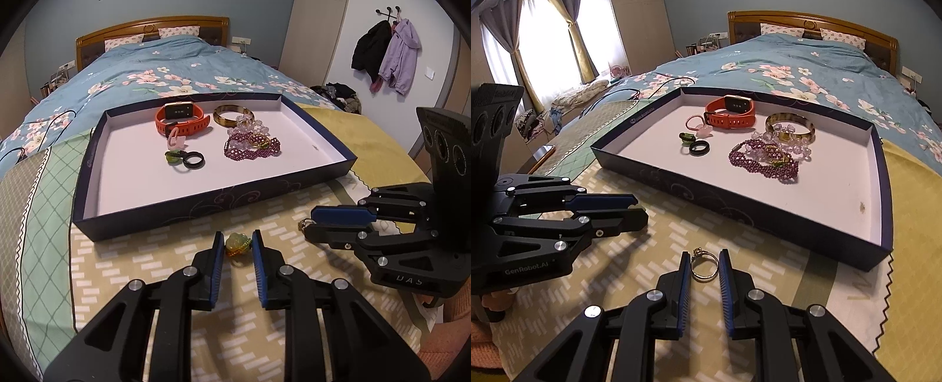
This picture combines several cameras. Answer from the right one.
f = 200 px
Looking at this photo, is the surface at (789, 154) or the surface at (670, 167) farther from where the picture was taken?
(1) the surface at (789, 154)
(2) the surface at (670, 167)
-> 2
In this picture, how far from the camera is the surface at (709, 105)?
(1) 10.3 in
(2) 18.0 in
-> 1
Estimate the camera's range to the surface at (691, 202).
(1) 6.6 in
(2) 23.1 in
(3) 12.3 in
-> 1
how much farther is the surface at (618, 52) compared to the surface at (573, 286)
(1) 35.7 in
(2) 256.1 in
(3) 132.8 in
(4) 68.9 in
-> 4
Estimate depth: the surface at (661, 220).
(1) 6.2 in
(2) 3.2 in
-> 1
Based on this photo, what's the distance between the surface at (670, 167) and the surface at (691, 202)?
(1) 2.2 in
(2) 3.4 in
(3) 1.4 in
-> 1
